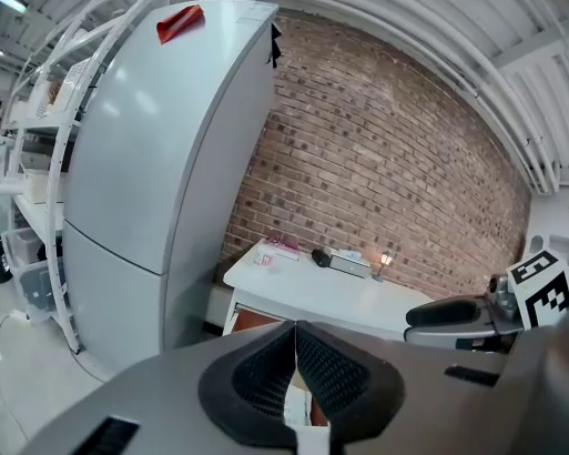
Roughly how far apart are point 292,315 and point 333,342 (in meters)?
0.411

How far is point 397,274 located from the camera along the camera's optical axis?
99.0 centimetres

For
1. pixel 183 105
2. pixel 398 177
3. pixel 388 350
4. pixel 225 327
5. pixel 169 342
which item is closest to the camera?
pixel 388 350

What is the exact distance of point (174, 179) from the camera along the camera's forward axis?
13.28 inches

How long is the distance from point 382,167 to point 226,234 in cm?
103.3

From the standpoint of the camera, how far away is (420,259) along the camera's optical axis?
982mm

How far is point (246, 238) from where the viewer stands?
0.964 m

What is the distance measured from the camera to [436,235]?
0.968 m

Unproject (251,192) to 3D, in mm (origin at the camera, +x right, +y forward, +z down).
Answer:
(-189, 942, -199)

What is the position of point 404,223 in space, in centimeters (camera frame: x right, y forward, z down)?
(78.8, 96.0, -3.8)

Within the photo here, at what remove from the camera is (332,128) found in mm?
913

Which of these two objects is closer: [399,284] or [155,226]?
[155,226]

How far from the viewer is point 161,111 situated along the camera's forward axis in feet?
1.042

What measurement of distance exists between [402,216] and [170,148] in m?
1.206

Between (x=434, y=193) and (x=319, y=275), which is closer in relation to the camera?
(x=319, y=275)

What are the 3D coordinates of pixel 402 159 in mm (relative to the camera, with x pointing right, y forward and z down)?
(759, 925, -462)

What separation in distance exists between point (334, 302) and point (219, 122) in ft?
1.962

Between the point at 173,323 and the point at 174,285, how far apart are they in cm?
16.7

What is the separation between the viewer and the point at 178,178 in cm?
33.8

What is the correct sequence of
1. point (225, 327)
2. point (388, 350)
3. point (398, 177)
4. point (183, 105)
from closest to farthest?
point (388, 350)
point (183, 105)
point (225, 327)
point (398, 177)

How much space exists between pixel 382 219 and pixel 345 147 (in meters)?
0.496

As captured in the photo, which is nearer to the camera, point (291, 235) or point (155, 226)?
point (155, 226)

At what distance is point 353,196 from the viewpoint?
3.107 feet
